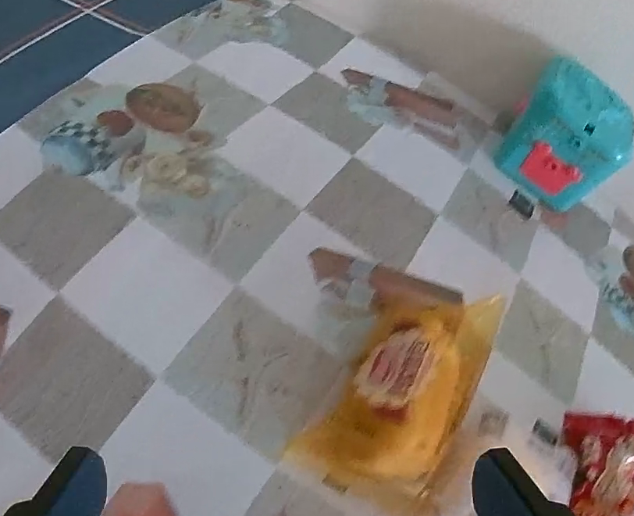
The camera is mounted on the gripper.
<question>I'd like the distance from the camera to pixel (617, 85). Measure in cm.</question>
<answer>31.1 cm.</answer>
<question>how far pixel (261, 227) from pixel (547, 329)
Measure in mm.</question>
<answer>189 mm.</answer>
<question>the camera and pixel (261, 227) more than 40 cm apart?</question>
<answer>No.</answer>
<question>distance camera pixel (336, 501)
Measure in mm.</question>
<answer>195 mm.</answer>
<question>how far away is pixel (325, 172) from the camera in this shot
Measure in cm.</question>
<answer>29.3 cm.</answer>
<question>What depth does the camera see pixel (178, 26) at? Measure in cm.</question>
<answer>34.0 cm.</answer>
